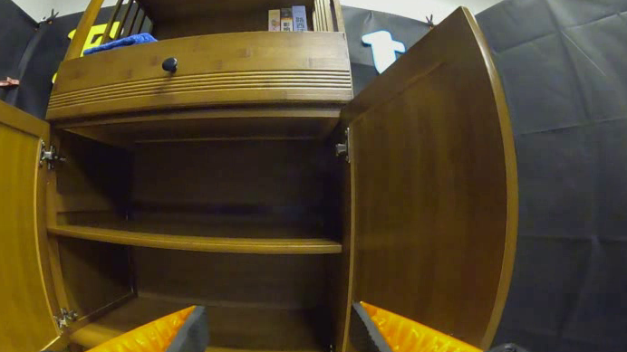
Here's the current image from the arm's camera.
**Question:** Tell me how far it is between the brown wooden shoe cabinet located at x=210, y=71 and the spot at pixel x=340, y=103. In inches, please.
**Answer:** 8.5

**Question:** How long would a straight line from the black knob located at x=168, y=64 to the spot at pixel x=198, y=102 be? In inches, please.
**Answer:** 3.7

**Question:** Between the spot at pixel x=114, y=287 and the brown wooden shoe cabinet located at x=210, y=71, which is at greater depth?
**Answer:** spot at pixel x=114, y=287

**Question:** Estimate the true distance between the spot at pixel x=209, y=2 and the spot at pixel x=381, y=65. In inches, please.
**Answer:** 27.6

**Question:** Estimate the true distance between the spot at pixel x=114, y=287 and the spot at pixel x=199, y=277. In inches, please.
**Answer:** 9.5

**Question:** Of the spot at pixel x=199, y=277 and the spot at pixel x=340, y=103, which has the smaller depth?
**Answer:** spot at pixel x=340, y=103

**Question:** depth from camera for the spot at pixel x=381, y=65
In inches, please.
**Answer:** 42.2

